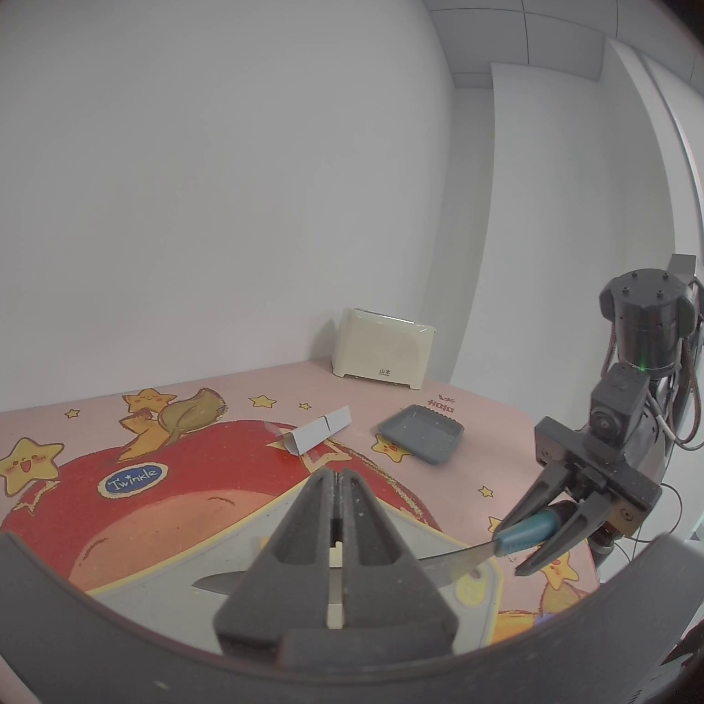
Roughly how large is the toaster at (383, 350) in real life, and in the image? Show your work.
Actual size ~ 23.5 cm
Opposite edges: (336, 339), (428, 361)
Size in pixels = sqrt((428 - 336)**2 + (361 - 339)**2) = 95 px
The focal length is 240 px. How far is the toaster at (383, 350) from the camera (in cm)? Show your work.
Depth = focal length * actual size / size in pixels = 240 * 23.5 / 95 = 59.4 cm
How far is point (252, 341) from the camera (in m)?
0.467
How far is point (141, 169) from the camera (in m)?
0.209
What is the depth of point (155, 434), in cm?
22.5
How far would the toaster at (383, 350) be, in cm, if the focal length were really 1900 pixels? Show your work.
Depth = focal length * actual size / size in pixels = 1900 * 23.5 / 95 = 470.0 cm
